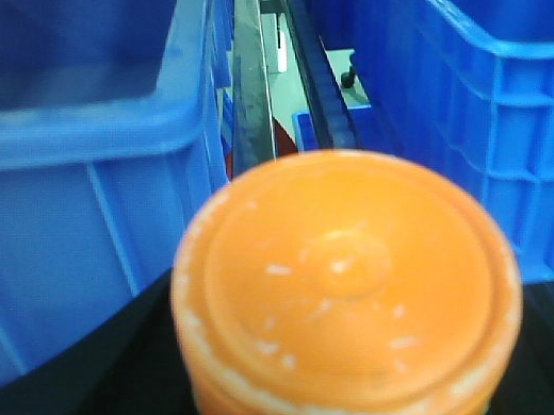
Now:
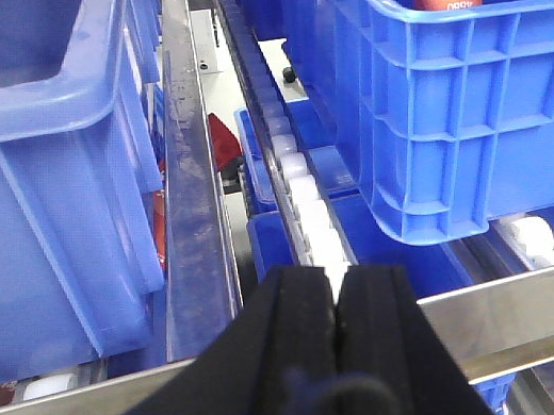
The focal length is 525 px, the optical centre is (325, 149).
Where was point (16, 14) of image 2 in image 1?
[102, 13]
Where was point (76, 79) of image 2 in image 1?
[170, 98]
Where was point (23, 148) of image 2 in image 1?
[113, 162]
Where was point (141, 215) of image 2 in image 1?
hidden
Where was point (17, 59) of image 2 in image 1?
[99, 55]
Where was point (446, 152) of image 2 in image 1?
[526, 192]
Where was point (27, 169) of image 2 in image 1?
[114, 183]
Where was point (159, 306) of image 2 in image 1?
hidden
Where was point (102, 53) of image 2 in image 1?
[194, 73]
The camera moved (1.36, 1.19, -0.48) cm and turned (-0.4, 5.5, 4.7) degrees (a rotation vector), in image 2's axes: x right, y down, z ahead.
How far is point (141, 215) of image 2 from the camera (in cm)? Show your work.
Same point in image 1: hidden, so can't triangulate
Depth ≈ 25.7 cm
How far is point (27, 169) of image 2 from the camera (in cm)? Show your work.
Same point in image 1: (114, 183)
Lens distortion: small
Without the rotation = (114, 183) rotated by (0.4, -5.5, -4.7) degrees = (57, 201)
Shift in y = 201 − 169 = 32 px
Pixels from centre = 201 − 149 = 52 px
Depth = (focal length × move down − pixels from centre × move ahead) / shift = (525 × 1.19 − 52 × (-0.48)) / 32 = (624.75 − (-24.96)) / 32 = 649.71 / 32 = 20.3 cm
